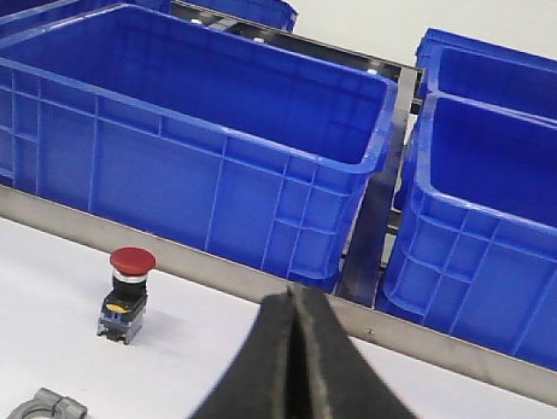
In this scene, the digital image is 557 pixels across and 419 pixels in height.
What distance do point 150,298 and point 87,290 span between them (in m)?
0.061

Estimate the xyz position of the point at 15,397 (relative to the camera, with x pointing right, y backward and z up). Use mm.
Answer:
(-194, -451, -138)

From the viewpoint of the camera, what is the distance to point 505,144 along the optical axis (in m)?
0.819

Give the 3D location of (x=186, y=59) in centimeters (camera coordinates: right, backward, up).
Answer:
(-13.8, -87.7, 22.3)

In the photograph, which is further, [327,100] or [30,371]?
[327,100]

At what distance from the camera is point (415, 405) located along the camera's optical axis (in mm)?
552

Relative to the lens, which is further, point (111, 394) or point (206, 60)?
point (206, 60)

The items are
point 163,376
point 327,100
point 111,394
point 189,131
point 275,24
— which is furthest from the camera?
point 275,24

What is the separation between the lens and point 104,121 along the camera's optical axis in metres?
0.605

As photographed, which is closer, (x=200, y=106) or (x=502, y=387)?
(x=502, y=387)

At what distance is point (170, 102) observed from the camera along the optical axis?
911 mm

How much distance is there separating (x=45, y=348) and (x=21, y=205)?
8.83 inches

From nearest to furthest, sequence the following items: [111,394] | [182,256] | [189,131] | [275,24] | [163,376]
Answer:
[111,394] < [163,376] < [189,131] < [182,256] < [275,24]

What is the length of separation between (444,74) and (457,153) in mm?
288

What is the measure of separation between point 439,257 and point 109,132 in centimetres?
35.6

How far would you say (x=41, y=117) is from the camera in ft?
2.047

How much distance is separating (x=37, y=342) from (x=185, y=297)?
152 millimetres

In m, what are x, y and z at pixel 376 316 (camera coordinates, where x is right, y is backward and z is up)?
(0.101, -0.619, -0.110)

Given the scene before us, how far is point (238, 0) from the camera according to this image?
2.089 m

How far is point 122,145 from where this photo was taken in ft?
2.017

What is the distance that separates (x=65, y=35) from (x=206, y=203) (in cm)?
31.4

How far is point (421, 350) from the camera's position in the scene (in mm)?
620

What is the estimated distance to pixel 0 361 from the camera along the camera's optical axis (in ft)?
1.577
